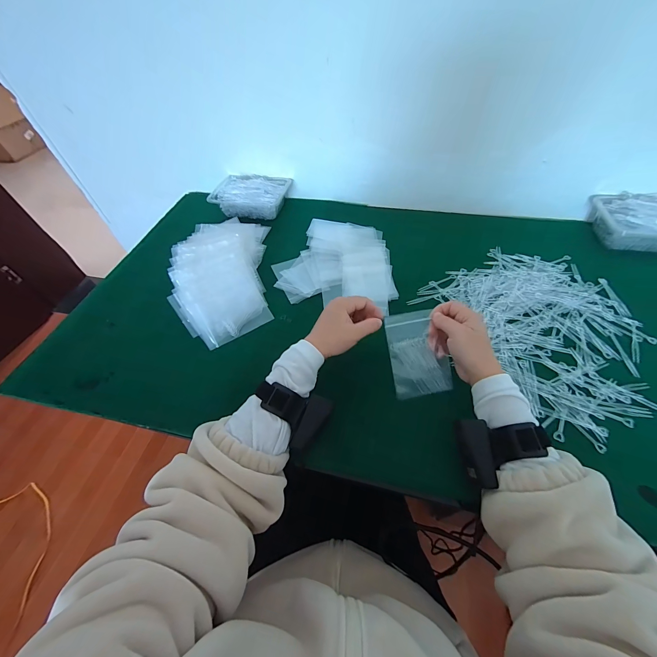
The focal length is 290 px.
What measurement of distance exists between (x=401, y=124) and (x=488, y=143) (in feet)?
0.675

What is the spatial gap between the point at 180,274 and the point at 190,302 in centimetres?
6.2

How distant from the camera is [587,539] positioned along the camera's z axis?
0.258 metres

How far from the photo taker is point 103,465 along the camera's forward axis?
3.708ft

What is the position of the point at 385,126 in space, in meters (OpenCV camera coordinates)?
(0.140, -0.494, 0.721)

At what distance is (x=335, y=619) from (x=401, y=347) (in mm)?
288

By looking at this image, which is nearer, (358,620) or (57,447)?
(358,620)

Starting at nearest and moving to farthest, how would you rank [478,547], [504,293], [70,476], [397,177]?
1. [478,547]
2. [504,293]
3. [397,177]
4. [70,476]

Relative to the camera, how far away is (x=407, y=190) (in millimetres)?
730

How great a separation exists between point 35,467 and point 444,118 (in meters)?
1.783

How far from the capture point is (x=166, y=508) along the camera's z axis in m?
0.284

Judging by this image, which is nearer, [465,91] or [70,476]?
[465,91]

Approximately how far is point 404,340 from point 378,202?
1.616 ft

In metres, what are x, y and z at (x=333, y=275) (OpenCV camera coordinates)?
(0.010, -0.104, 0.575)

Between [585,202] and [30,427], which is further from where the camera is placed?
[30,427]

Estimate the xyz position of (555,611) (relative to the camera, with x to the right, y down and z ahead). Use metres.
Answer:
(0.180, 0.225, 0.234)

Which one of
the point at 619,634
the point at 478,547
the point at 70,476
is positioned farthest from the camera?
the point at 70,476

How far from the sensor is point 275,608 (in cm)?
30.8

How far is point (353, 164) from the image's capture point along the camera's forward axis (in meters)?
0.769

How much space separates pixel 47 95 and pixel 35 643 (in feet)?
3.338

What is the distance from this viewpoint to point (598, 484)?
0.285 meters

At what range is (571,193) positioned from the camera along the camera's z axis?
0.618 m

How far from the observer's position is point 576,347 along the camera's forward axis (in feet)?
1.489
